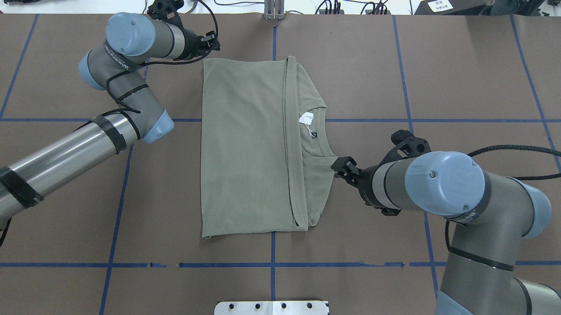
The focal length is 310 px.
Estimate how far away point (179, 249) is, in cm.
76.6
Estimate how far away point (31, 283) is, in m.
0.73
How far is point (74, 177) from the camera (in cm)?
56.7
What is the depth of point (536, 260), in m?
0.77
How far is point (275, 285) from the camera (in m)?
0.74
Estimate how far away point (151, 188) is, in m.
0.82
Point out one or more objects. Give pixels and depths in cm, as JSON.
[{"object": "aluminium frame post", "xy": [274, 9], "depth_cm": 99.1}, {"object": "black labelled box", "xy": [435, 7], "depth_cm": 110.0}, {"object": "white paper price tag", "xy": [307, 118], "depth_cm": 89.7}]
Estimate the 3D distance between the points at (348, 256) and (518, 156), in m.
0.57
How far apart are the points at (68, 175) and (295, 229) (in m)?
0.50
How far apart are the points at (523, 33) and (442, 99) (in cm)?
41.2
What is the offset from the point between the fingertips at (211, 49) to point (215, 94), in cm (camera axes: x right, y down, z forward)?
0.3, 11.7, 4.4
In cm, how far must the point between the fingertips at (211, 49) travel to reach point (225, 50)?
12.7
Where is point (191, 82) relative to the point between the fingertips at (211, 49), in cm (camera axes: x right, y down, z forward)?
-7.8, 7.3, 7.6
